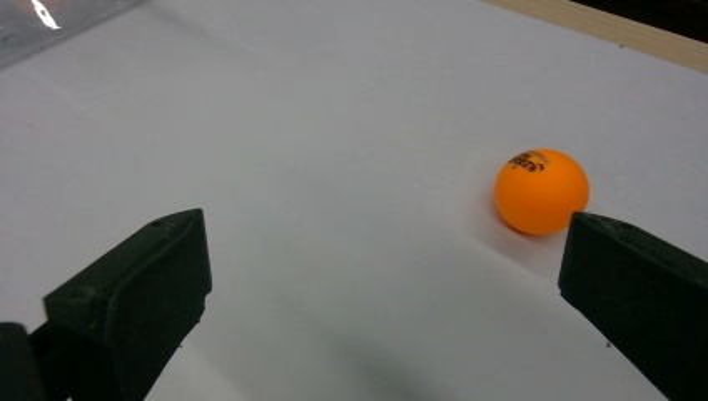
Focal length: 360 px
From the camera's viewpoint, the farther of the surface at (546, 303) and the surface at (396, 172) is the surface at (396, 172).
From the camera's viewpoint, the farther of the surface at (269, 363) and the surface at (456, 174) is the surface at (456, 174).
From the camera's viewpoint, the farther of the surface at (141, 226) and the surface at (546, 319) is the surface at (141, 226).
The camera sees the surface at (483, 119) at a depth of 22 centimetres.
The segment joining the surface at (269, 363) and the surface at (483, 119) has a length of 18 centimetres.
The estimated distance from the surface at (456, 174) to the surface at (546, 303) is 8 centimetres.
